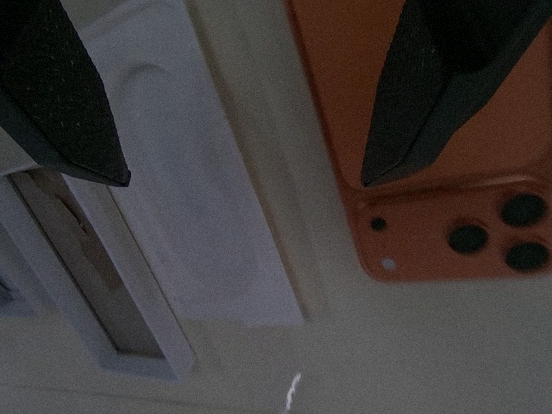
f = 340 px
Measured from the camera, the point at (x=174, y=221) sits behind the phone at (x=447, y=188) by 86 mm.
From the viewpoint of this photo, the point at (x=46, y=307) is 321 mm away.
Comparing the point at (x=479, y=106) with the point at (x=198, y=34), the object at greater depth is the point at (x=198, y=34).
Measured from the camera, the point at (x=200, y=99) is 174 mm away.
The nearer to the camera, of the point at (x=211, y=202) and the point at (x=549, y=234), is the point at (x=549, y=234).
